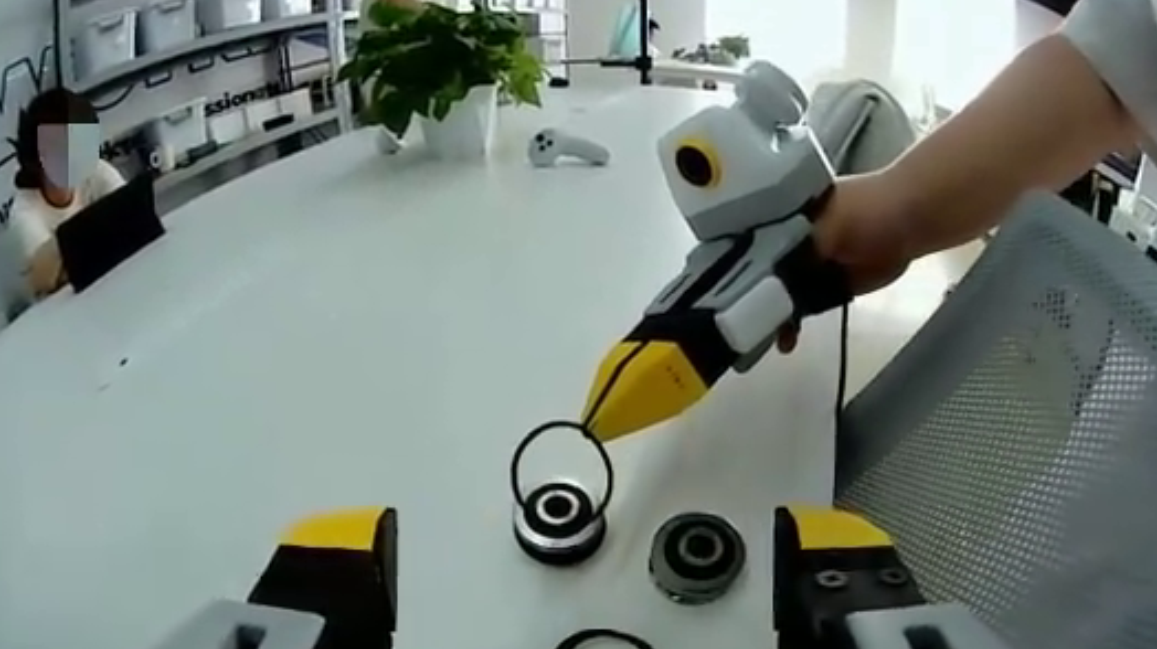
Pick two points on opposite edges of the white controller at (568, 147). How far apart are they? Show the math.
True size ≈ 12.3 cm
Edge pixels: (528, 147), (606, 147)
Apparent size = 606 − 528 = 78 px
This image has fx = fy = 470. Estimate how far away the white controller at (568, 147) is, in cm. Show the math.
Distance from the camera = focal length × true size ÷ apparent size = 470 × 12.3 ÷ 78 = 74.1 cm
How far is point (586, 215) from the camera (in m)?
0.540
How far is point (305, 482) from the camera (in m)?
0.218
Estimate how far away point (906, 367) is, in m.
0.235
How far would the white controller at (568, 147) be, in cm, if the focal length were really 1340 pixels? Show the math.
Distance from the camera = focal length × true size ÷ apparent size = 1340 × 12.3 ÷ 78 = 211.3 cm
